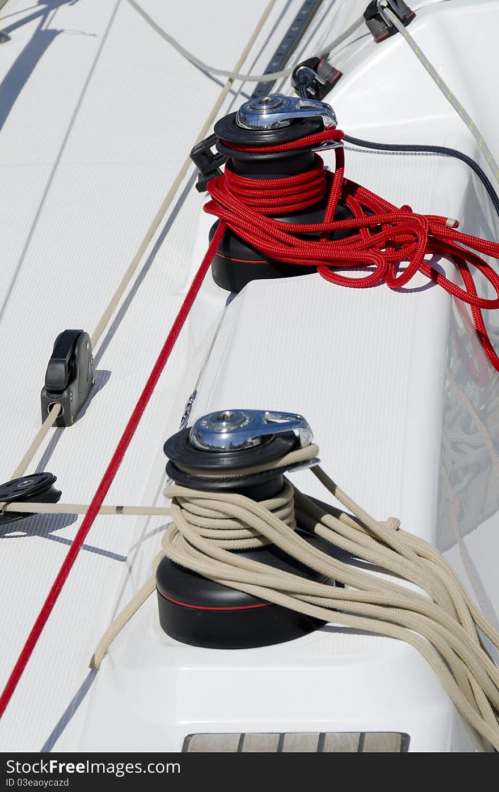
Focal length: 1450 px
Q: the depth at the winch at (240, 473)?
A: 0.29 m
B: 1.30 m
C: 0.62 m
A: B
Q: the depth at the chrome winch top at (246, 429)?
A: 7.08 m
B: 2.32 m
C: 4.05 m
D: 1.33 m
A: D
Q: Determine the length of the winch at (240, 473).
A: 0.11 m
B: 0.22 m
C: 0.42 m
A: B
